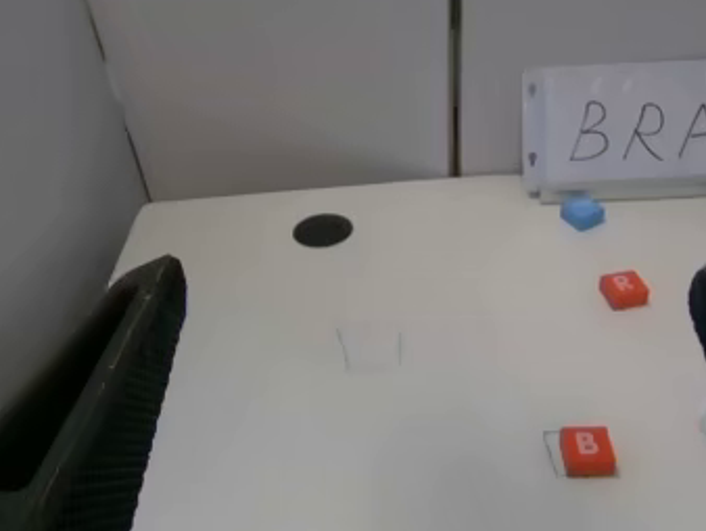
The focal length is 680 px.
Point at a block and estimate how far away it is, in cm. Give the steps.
Location: (585, 442)
Edge pixels: (560, 451), (613, 451)
Size in pixels = 613 - 560 = 53 px
True size ≈ 3.3 cm
Distance = focal length × true size / size in pixels = 680 × 3.3 / 53 = 42.3 cm
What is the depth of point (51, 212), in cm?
62.9
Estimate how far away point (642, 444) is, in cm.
45.3
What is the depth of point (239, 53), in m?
0.651
